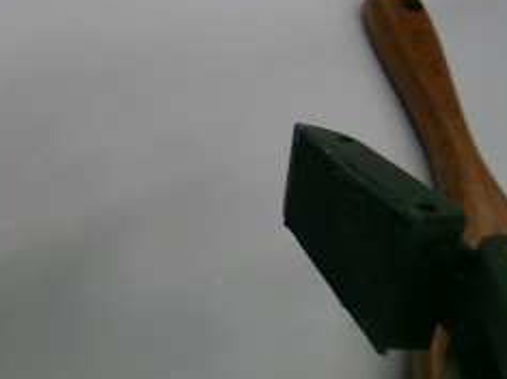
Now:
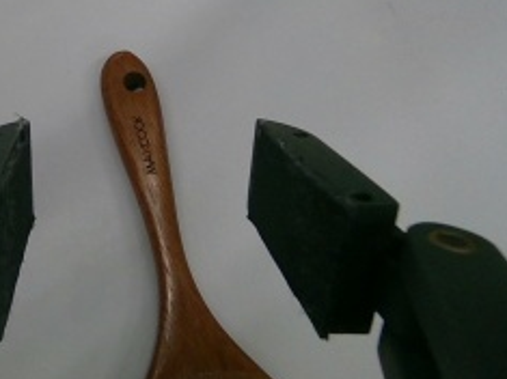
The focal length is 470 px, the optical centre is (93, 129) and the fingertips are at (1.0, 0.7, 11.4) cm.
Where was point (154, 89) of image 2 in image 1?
[427, 15]
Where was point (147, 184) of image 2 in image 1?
[432, 82]
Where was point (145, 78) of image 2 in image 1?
[420, 4]
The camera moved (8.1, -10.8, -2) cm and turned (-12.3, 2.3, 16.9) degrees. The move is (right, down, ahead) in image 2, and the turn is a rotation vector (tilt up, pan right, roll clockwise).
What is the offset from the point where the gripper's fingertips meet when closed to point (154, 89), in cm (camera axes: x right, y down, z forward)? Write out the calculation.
Match in image 1: (427, 15)
Lens distortion: small
With the camera's turn undone = (427, 15) rotated by (12.3, -2.3, -16.9) degrees = (366, -194)
Disparity in y = -194 - 89 = -283 px
Pixels from centre = -194 - 129 = -323 px
Depth = (focal length × move down - pixels from centre × move ahead) / disparity = (470 × (-10.8) - (-323) × (-2)) / (-283) = (-5076 - 646) / (-283) = -5722 / (-283) = 20.2 cm
Right of the camera = (x - centre x) × depth / focal length = (154 - 93) × 20.2 / 470 = 2.6 cm
Down from the camera = (y - centre y) × depth / focal length = (89 - 129) × 20.2 / 470 = -1.7 cm
Offset = (right, down, depth) - fingertips = (2.6, -1.7, 20.2) - (1.0, 0.7, 11.4) = (1.6, -2.4, 8.8) cm
Would the fingertips close on that exact spot? no
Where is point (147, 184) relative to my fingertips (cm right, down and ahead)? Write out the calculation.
Match in image 1: (432, 82)
Lens distortion: small
With the camera's turn undone = (432, 82) rotated by (12.3, -2.3, -16.9) degrees = (382, -120)
Disparity in y = -120 - 184 = -304 px
Pixels from centre = -120 - 129 = -249 px
Depth = (focal length × move down - pixels from centre × move ahead) / disparity = (470 × (-10.8) - (-249) × (-2)) / (-304) = (-5076 - 498) / (-304) = -5574 / (-304) = 18.3 cm
Right of the camera = (x - centre x) × depth / focal length = (147 - 93) × 18.3 / 470 = 2.1 cm
Down from the camera = (y - centre y) × depth / focal length = (184 - 129) × 18.3 / 470 = 2.1 cm
Offset = (right, down, depth) - fingertips = (2.1, 2.1, 18.3) - (1.0, 0.7, 11.4) = (1.1, 1.4, 6.9) cm
Would the fingertips close on that exact spot? no
